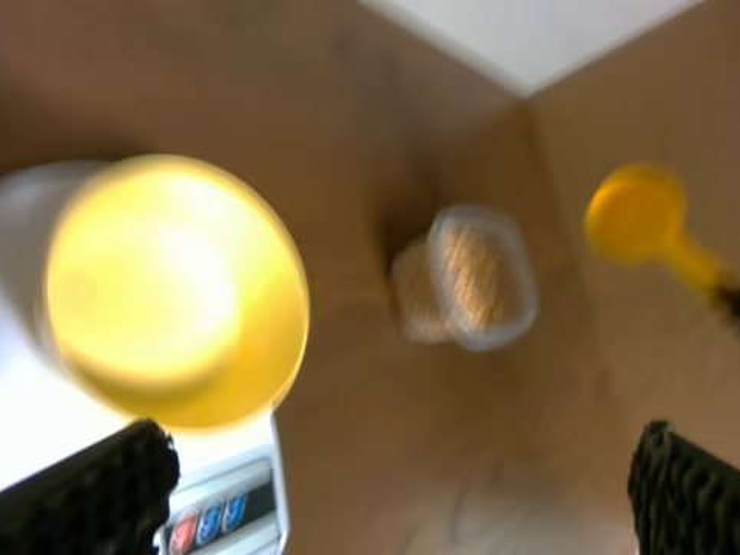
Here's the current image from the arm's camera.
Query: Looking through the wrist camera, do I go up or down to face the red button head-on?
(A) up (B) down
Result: B
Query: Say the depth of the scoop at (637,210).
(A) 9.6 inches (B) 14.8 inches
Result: B
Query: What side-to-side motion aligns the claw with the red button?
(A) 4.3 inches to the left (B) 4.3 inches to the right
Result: A
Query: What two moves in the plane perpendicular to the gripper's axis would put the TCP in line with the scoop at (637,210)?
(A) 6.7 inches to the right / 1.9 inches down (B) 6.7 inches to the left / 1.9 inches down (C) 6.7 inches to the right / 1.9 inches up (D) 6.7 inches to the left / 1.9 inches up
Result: A
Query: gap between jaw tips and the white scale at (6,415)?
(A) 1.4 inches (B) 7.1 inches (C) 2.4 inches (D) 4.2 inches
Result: B
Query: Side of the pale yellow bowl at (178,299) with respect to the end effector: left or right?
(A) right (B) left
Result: B
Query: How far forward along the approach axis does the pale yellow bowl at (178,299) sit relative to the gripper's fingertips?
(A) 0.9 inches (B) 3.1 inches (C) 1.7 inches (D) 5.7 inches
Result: D
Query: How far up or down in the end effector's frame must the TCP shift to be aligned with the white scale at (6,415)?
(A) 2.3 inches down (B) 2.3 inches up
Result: A
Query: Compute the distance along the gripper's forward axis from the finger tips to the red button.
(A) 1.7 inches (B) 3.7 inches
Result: B
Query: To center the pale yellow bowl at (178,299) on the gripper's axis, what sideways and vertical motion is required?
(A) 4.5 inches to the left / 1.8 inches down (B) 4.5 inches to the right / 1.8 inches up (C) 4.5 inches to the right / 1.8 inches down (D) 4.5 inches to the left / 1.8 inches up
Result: A
